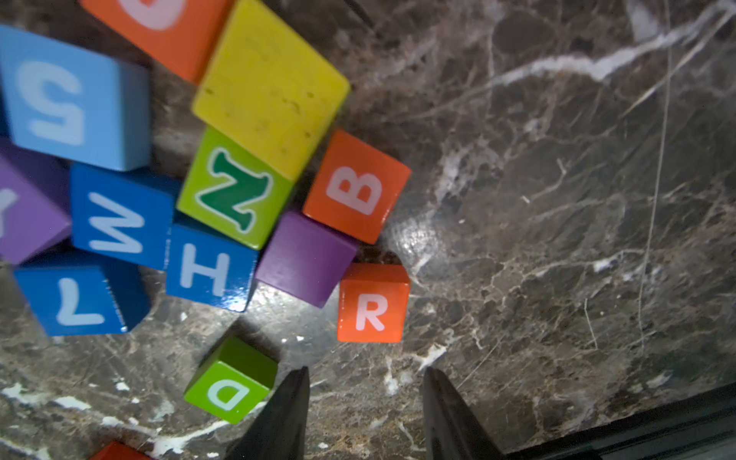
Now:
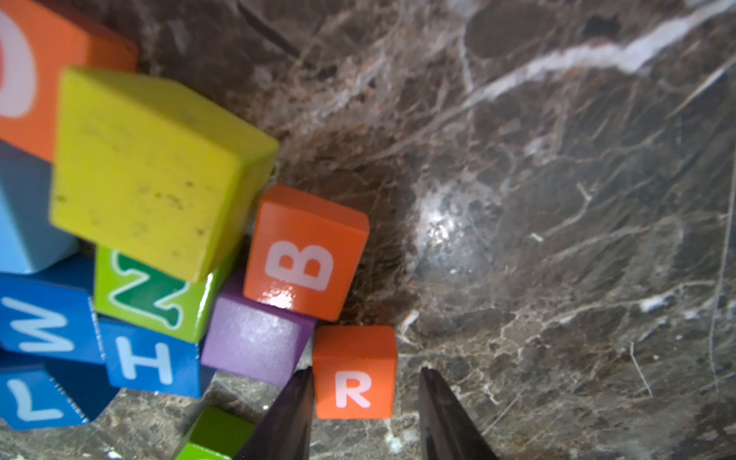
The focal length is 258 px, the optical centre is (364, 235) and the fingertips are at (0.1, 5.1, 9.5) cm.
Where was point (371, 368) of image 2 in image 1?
[389, 292]
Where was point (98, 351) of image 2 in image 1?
[163, 256]
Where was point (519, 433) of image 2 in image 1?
[495, 379]
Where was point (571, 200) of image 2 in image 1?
[552, 172]
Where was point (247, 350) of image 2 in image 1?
[297, 266]
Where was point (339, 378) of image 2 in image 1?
[361, 300]
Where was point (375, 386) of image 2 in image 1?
[390, 309]
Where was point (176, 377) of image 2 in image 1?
[227, 289]
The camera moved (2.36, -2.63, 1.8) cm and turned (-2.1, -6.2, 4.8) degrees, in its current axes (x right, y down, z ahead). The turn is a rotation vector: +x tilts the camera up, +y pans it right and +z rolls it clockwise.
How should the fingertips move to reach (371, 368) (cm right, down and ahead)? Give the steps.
Same point in image 1: (389, 292)
Lens distortion: small
Corrected for the turn = (389, 292) rotated by (2.1, 6.2, -4.8) degrees = (422, 280)
Parallax in y = 280 − 368 = -88 px
Pixels from centre = 280 − 235 = 45 px
Depth = (focal length × move down − pixels from centre × move ahead) / parallax = (258 × (-2.63) − 45 × 1.8) / (-88) = (-678.54 − 81) / (-88) = -759.54 / (-88) = 8.6 cm
Right of the camera ≈ 0.2 cm
Down from the camera ≈ 4.1 cm
From the fingertips = (right, down, depth) − fingertips = (0.2, 4.1, 8.6) − (0.1, 5.1, 9.5) = (0.1, -1.0, -0.9) cm
Would closing now pinch that exact spot? maybe
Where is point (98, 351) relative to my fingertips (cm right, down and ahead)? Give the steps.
Same point in image 1: (163, 256)
Lens distortion: small
Corrected for the turn = (163, 256) rotated by (2.1, 6.2, -4.8) degrees = (207, 260)
Parallax in x = 207 − 98 = 109 px
Pixels from centre = 207 − 364 = -157 px
Depth = (focal length × move right − pixels from centre × move ahead) / parallax = (258 × 2.36 − (-157) × 1.8) / 109 = (608.88 − (-282.6)) / 109 = 891.48 / 109 = 8.2 cm
Right of the camera ≈ -8.5 cm
Down from the camera ≈ 3.4 cm
From the fingertips = (right, down, depth) − fingertips = (-8.5, 3.4, 8.2) − (0.1, 5.1, 9.5) = (-8.6, -1.7, -1.3) cm
Would closing now pinch that exact spot? no
